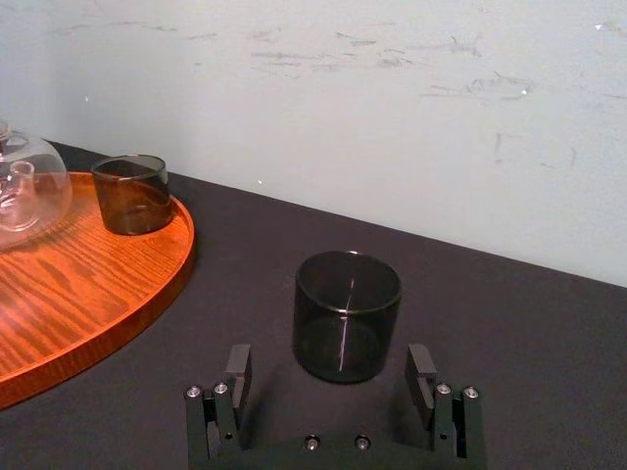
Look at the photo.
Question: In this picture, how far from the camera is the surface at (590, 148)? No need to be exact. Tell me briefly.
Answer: Looks like 332 millimeters.

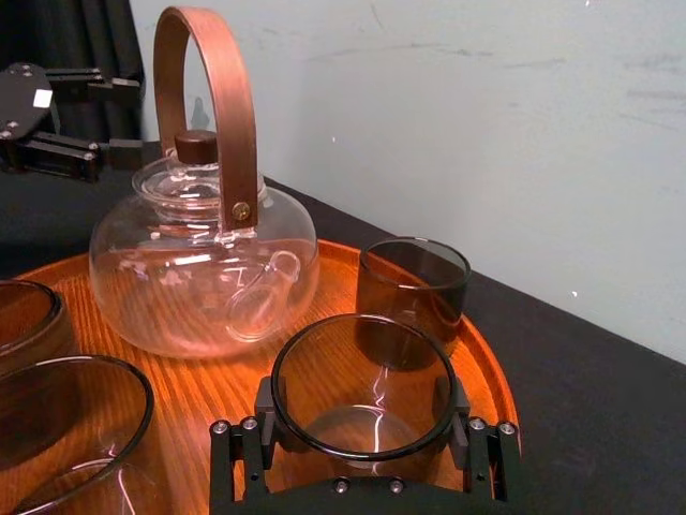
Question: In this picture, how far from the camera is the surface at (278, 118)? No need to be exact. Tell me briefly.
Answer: Looks like 570 millimeters.

